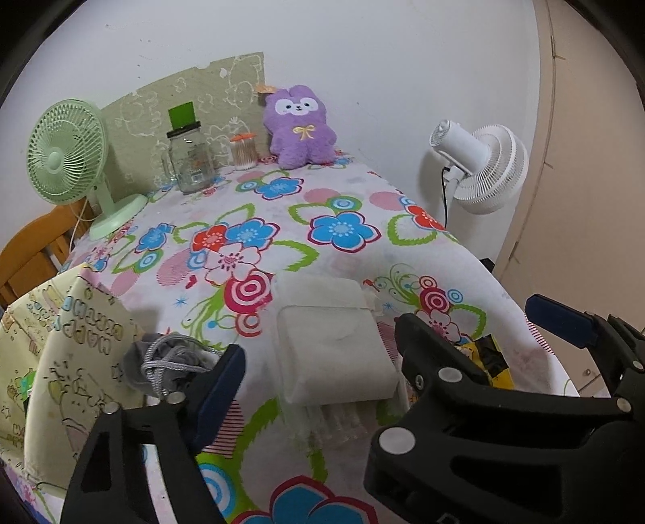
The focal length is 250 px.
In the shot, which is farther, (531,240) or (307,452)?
(531,240)

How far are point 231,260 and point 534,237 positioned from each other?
1.219m

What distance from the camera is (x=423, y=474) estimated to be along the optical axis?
3.5 centimetres

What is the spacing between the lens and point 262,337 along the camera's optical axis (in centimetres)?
18.5

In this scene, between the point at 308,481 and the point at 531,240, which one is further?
the point at 531,240

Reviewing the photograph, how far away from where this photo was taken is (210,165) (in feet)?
1.412

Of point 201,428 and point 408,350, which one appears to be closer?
point 201,428

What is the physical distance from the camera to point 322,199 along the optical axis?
34.5cm

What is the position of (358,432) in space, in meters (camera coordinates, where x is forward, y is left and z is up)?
(0.129, -0.020, -0.091)

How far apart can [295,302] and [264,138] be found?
1.790 feet

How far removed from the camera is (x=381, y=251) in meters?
0.250

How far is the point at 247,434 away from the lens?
5.13 inches

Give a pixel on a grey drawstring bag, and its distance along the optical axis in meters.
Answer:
(161, 363), 0.119 meters

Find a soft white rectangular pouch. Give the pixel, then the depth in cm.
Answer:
[331,347], 12.5 cm

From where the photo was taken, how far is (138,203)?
1.386ft

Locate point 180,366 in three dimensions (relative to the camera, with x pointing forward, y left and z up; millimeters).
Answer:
(125, 87, -51)

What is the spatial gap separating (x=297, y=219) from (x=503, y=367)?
0.272 metres

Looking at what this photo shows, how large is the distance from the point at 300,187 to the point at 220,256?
0.191m

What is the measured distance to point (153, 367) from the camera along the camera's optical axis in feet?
0.400
